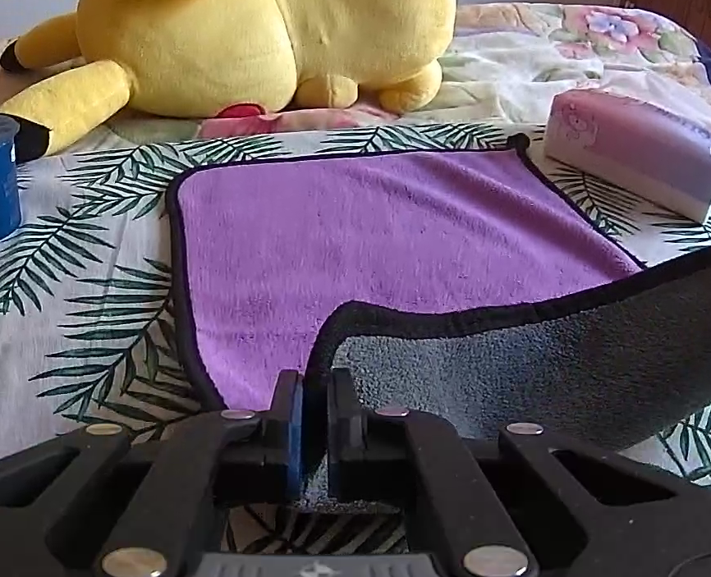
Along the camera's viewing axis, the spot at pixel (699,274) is 21.6 cm out.
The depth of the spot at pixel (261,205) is 39.3 cm.
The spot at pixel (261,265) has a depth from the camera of 34.2 cm.
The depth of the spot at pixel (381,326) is 17.3 cm.
